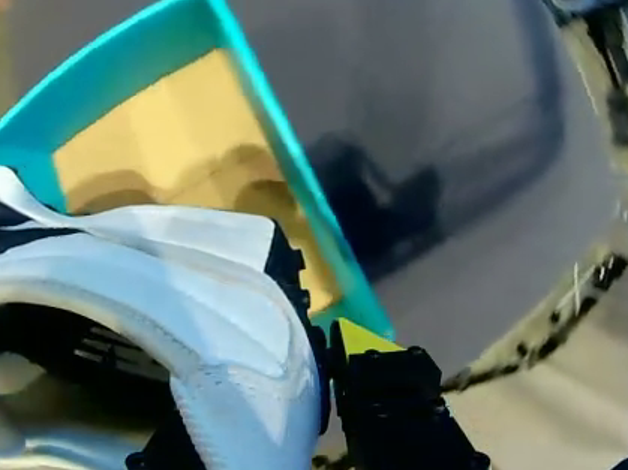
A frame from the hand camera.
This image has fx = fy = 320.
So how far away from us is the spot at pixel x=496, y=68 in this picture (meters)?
0.398
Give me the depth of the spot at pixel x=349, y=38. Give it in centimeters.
36.0
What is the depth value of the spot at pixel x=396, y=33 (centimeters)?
36.8
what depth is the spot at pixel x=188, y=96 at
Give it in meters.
0.338
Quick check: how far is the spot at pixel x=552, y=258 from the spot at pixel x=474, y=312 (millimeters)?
201
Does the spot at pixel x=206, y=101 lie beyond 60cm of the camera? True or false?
False.
